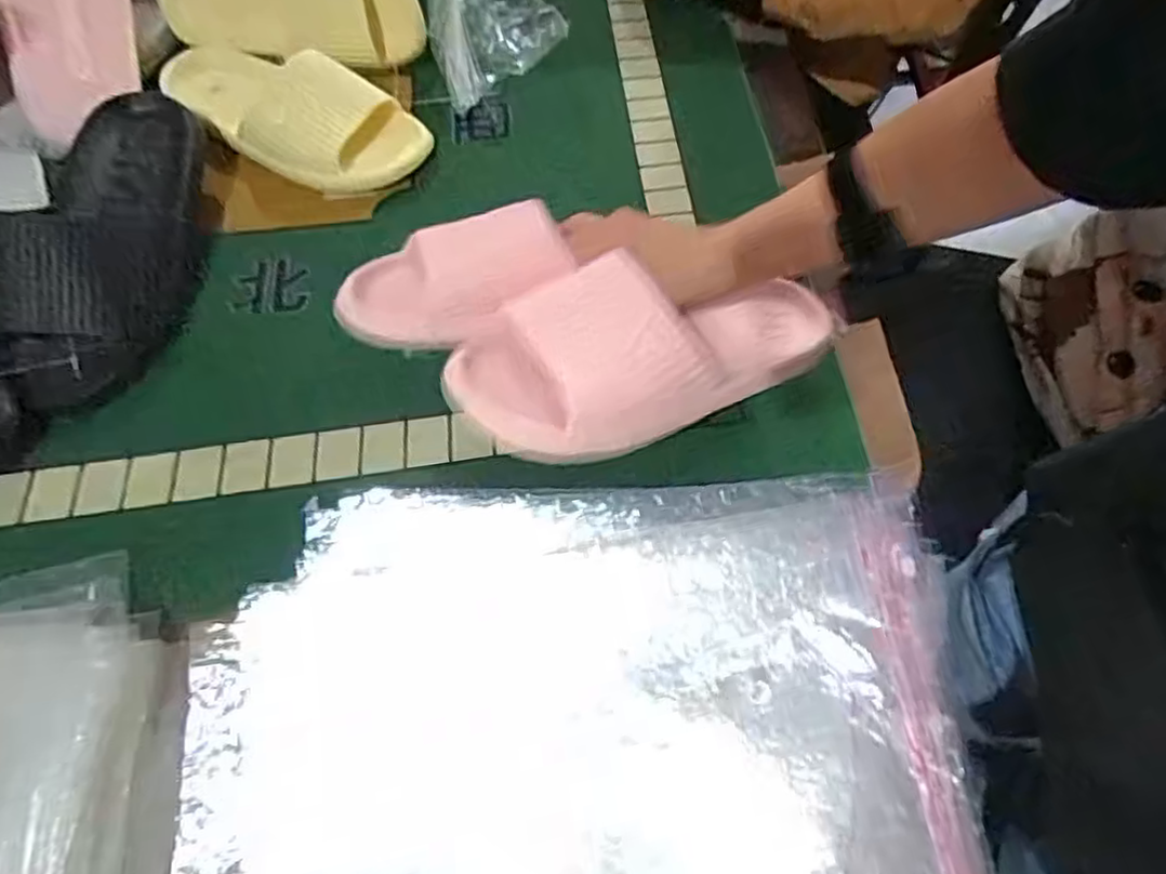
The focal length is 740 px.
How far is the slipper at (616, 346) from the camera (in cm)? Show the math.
Edge pixels: (483, 435), (800, 285)
Actual span across the view ≈ 21.8 cm
Span in pixels = √((800 − 483)² + (435 − 285)²) = 351 px
Depth = focal length × actual span / span in pixels = 740 × 21.8 / 351 = 46.0 cm
